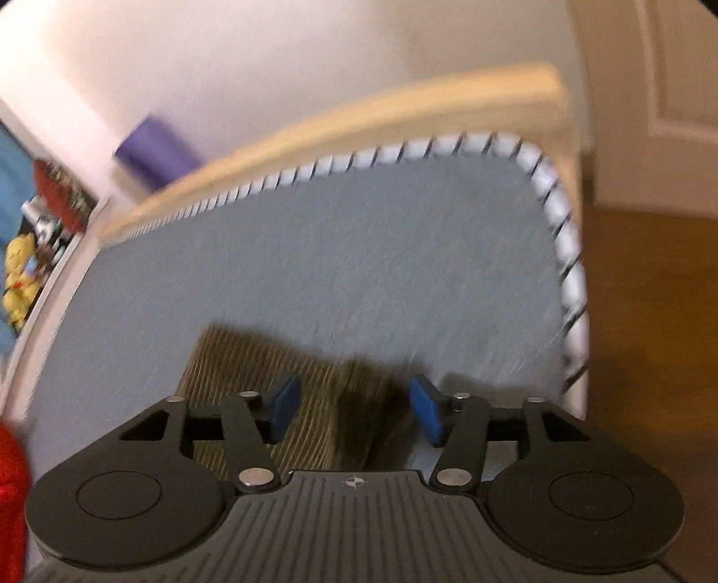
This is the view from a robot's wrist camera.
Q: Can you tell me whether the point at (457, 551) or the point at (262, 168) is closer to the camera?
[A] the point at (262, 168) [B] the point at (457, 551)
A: [B]
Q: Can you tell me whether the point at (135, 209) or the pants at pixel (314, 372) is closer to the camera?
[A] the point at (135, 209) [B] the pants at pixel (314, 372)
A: [B]
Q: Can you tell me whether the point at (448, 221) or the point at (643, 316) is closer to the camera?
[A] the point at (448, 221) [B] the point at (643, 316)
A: [A]
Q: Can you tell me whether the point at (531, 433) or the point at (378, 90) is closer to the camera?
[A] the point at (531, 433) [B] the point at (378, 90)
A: [A]
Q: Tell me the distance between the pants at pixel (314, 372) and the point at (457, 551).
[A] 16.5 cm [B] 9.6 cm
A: [A]
